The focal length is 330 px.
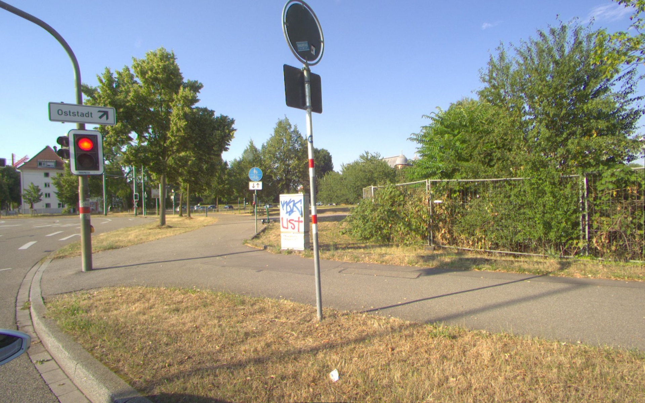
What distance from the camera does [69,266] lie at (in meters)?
8.45

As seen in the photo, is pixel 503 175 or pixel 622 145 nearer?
pixel 622 145

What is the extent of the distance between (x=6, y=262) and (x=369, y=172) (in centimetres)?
5989

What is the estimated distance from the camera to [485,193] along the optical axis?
9327mm

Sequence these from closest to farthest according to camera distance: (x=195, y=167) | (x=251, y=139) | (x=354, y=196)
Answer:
(x=195, y=167)
(x=251, y=139)
(x=354, y=196)

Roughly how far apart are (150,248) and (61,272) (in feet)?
11.4

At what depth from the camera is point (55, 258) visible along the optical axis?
9.61m

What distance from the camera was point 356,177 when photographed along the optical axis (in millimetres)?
61294

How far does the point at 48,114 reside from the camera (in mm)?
7315

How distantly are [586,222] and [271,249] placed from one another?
7.75 m

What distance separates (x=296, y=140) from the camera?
3177 centimetres

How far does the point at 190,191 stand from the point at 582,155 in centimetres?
3012

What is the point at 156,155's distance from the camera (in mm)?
18062

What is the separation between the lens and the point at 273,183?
31.0 metres

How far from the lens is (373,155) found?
63.8 metres

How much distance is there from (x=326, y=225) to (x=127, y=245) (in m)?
9.69

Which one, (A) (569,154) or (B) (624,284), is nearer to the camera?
(B) (624,284)

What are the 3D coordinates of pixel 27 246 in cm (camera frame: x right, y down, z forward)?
(-1142, 143, 1273)

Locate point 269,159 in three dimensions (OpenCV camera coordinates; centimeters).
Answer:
(-475, -410, 2920)

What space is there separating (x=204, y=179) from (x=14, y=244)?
49.9ft

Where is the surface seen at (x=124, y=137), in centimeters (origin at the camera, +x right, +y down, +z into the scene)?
(-965, -330, 1607)

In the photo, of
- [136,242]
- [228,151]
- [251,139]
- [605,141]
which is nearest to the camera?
[605,141]
